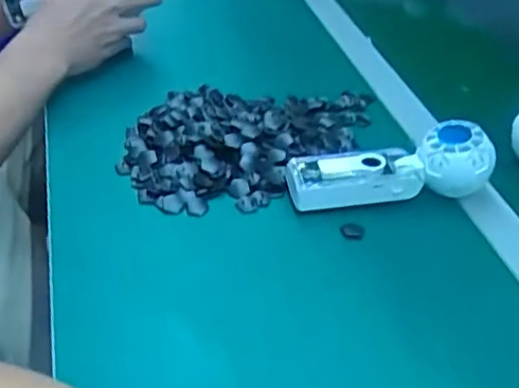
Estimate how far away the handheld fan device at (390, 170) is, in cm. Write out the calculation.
Edge pixels: (291, 198), (495, 148)
Actual size ≈ 18.2 cm
Size in the image = √((495 - 291)² + (198 - 148)²) = 210 px
Focal length ≈ 660 px
Distance from the camera = focal length · actual size / size in the image = 660 · 18.2 / 210 = 57.2 cm
